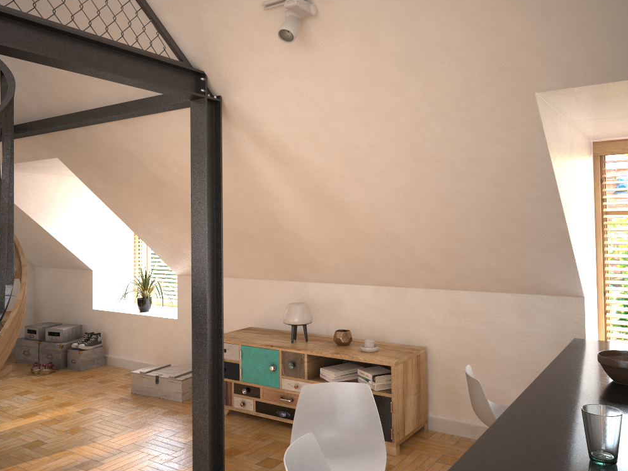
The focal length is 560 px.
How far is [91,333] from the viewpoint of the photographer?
21.4 feet

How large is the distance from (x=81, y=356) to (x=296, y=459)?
510cm

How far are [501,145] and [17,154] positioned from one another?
420 centimetres

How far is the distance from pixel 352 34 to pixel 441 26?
1.45 feet

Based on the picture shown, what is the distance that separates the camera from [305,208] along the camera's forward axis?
4050 mm

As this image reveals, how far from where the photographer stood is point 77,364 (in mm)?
6279

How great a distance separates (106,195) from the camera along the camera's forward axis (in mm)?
5009

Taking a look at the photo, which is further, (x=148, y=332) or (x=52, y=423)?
(x=148, y=332)

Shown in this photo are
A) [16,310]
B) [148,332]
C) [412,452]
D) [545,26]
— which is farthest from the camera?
[148,332]

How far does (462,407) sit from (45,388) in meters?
4.04

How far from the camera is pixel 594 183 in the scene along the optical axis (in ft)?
13.9

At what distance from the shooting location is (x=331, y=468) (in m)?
2.24

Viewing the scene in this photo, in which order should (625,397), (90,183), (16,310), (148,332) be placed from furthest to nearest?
(148,332), (90,183), (16,310), (625,397)

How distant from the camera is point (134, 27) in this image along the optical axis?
3.18 m

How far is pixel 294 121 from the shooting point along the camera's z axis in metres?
3.34

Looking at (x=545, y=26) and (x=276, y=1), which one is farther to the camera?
(x=276, y=1)

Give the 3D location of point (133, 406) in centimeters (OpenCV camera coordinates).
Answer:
(-160, 151, 502)

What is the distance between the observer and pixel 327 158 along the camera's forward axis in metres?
3.51

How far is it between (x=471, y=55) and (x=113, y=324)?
5.32m

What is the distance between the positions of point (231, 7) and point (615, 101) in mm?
2012

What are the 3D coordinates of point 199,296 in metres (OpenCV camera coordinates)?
(-0.68, 0.36, 3.34)

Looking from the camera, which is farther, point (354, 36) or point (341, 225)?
point (341, 225)

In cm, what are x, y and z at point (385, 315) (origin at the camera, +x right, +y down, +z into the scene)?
(58, 65, 456)
